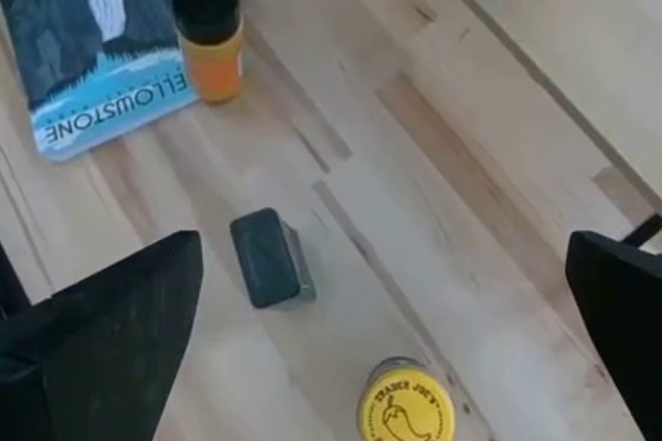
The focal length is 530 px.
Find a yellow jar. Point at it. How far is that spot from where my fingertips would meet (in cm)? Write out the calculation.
Where the fingertips would meet: at (390, 253), depth ≈ 10.9 cm
Yellow jar: at (405, 413), depth ≈ 27.1 cm
Ahead = object depth − fingertip depth = 27.1 − 10.9 = 16.2 cm
Right of the fingertips ≈ 2.4 cm
Down from the fingertips ≈ 11.0 cm
Straight-line distance = √(ahead² + right² + down²) = √(16.2² + 2.4² + 11.0²) = 19.7 cm
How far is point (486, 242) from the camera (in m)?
0.399
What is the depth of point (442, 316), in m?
0.386
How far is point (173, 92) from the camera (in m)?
0.448
